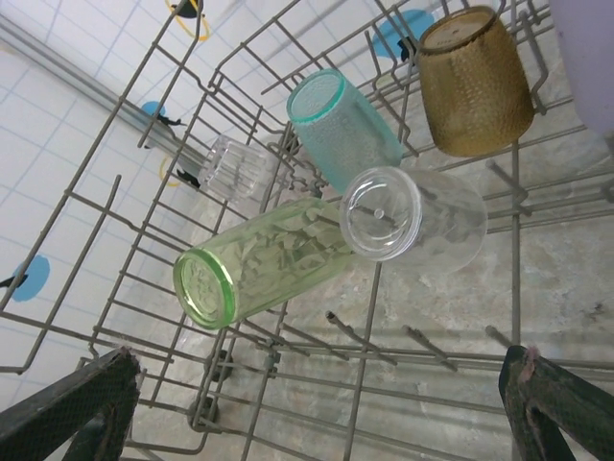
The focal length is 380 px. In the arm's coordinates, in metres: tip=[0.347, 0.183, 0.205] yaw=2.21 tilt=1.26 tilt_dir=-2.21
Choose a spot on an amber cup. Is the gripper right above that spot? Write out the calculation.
Amber cup: pixel (476, 96)
Going straight down, the gripper lands: below the image
Error right in the image ≈ 0.053 m
Error up in the image ≈ 0.199 m
Image right, in the arm's axes = (cos(yaw), sin(yaw)) = (cos(2.21), sin(2.21)) = (-0.597, 0.803)
Image up, in the arm's axes = (-sin(yaw), cos(yaw)) = (-0.803, -0.597)
Move = error right × image right + error up × image up = 0.053 × (-0.597, 0.803) + 0.199 × (-0.803, -0.597) = (-0.191, -0.076) m
Goal = tip + move = (0.347, 0.183) + (-0.191, -0.076) = (0.156, 0.107) m
Length of the move = √((-0.191)² + (-0.076)²) = 0.206 m
Lined up (within 0.02 m)? 0.206 ≥ 0.02, so no
